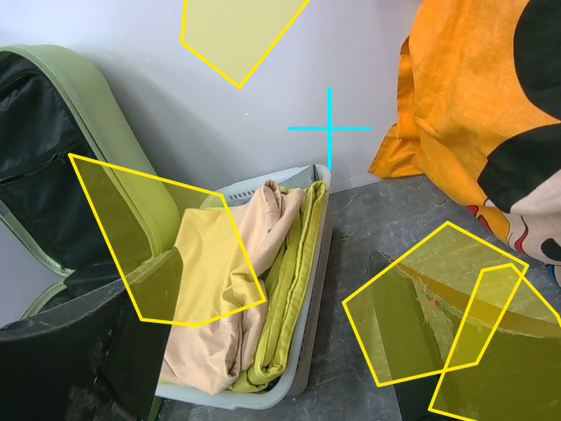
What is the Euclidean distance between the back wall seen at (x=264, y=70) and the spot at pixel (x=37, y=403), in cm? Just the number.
51.4
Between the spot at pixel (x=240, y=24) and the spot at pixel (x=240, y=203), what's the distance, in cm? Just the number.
28.5
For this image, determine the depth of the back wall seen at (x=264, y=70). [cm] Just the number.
51.2
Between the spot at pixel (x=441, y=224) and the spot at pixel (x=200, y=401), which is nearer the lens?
spot at pixel (x=200, y=401)
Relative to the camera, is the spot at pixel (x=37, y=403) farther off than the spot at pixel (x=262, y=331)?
nope
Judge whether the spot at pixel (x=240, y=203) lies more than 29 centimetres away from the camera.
yep
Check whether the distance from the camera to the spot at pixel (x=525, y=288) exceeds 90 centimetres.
nope
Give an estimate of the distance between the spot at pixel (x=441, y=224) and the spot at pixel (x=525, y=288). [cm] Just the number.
13.2
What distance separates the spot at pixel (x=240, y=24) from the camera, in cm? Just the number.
46.8
